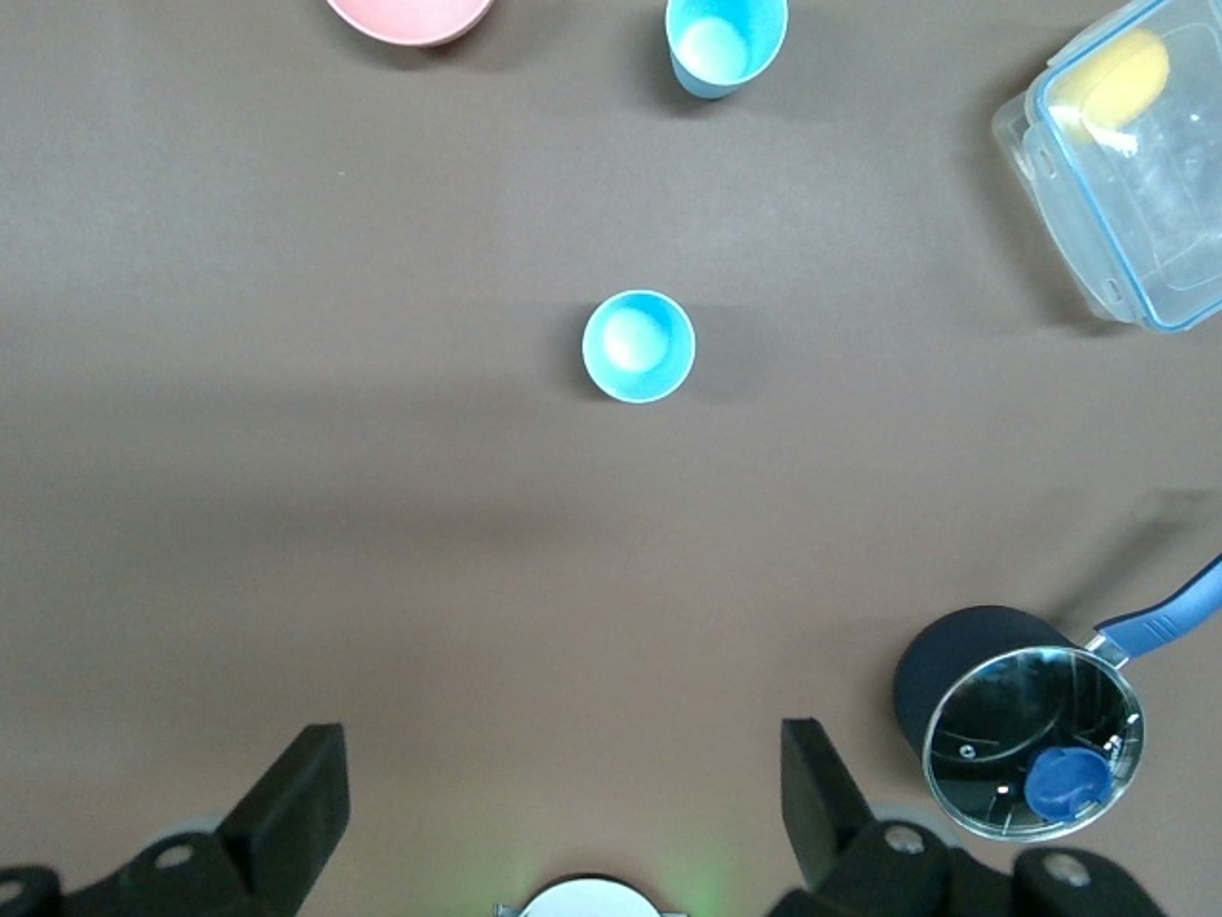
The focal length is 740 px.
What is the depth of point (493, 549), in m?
0.625
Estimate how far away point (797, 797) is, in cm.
13.5
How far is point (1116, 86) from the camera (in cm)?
48.9
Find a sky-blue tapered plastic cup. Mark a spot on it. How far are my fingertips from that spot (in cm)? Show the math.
Where the fingertips would meet: pixel (567, 730), depth ≈ 16.4 cm
Sky-blue tapered plastic cup: pixel (722, 39), depth ≈ 53.1 cm
Ahead = object depth - fingertip depth = 53.1 - 16.4 = 36.7 cm
Right of the fingertips ≈ 8.8 cm
Down from the fingertips ≈ -36.5 cm
Straight-line distance = sqrt(ahead^2 + right^2 + down^2) = sqrt(36.7^2 + 8.8^2 + (-36.5)^2) = 52.5 cm
